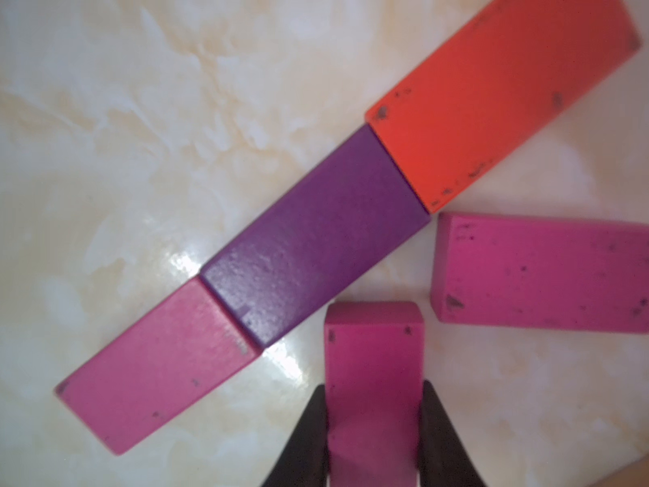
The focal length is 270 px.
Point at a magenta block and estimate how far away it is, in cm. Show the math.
Pixel: (548, 274)
Endpoints: (551, 329), (558, 218)
Size in the image = √((558 - 551)² + (329 - 218)²) = 111 px
Real size ≈ 3.0 cm
Distance from the camera = focal length · real size / size in the image = 270 · 3.0 / 111 = 7.3 cm
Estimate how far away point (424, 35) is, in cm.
7.6
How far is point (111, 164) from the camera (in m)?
0.08
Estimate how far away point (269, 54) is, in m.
0.08
